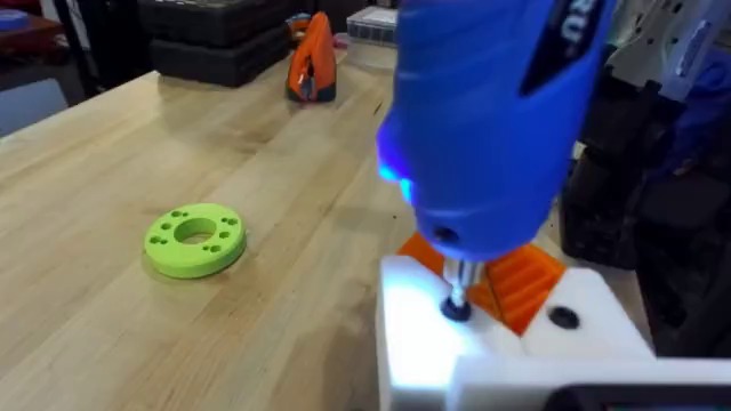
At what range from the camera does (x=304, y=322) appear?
1.113 ft

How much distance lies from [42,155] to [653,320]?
5.243 feet

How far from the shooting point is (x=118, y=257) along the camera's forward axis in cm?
38.4

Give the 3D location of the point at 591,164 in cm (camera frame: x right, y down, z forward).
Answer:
(24.5, -4.8, 44.5)

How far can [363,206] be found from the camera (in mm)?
468

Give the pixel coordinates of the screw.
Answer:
[458, 307]

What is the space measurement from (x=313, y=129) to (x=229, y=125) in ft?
0.402

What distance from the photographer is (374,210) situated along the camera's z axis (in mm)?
463

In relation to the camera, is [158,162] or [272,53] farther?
[272,53]

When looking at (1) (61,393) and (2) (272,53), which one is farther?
(2) (272,53)

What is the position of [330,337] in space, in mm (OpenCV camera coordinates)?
(-25, 101, 329)

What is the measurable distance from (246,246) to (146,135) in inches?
10.95

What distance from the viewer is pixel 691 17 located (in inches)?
13.26

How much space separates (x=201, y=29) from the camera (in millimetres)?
664

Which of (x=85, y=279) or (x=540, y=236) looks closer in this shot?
(x=85, y=279)

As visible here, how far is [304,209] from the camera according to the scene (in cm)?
45.8

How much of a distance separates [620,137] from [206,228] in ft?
1.331

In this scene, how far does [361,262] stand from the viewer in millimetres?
398
